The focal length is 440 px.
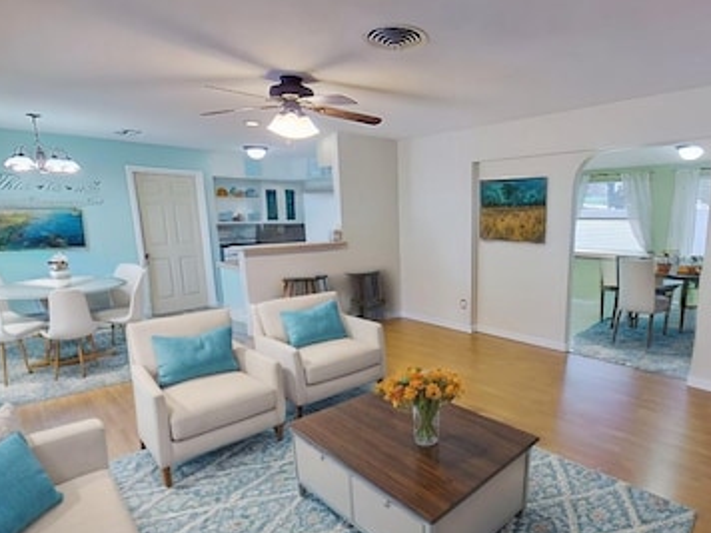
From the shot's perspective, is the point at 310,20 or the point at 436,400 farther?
the point at 310,20

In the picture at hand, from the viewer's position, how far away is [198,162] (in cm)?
720

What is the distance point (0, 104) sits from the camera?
4.67 meters

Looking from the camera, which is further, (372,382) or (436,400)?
(372,382)

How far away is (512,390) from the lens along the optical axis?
3.33 m

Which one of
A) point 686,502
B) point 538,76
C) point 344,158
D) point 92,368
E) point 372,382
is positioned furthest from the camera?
point 344,158

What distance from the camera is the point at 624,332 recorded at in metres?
4.57

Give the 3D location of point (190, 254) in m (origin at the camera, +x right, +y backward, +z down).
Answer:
(-2.24, -7.23, -0.14)

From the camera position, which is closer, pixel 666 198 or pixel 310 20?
pixel 310 20

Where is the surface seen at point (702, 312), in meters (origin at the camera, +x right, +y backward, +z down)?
(2.79, -2.96, 0.37)

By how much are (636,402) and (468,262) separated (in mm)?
2529

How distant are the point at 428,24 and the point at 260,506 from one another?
100 inches

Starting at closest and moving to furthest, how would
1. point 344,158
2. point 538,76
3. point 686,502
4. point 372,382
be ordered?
1. point 686,502
2. point 538,76
3. point 372,382
4. point 344,158

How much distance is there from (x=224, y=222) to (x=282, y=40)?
566 centimetres

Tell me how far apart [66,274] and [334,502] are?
432cm

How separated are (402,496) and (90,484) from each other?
4.01 ft

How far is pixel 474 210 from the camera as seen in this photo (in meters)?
4.95

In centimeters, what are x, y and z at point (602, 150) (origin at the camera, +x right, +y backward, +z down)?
(227, -364, -106)

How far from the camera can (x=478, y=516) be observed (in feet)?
5.60

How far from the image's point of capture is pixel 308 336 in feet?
11.2

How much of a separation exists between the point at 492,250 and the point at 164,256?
15.3 ft

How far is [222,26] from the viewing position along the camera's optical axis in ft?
8.12

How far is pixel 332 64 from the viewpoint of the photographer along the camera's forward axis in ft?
9.61
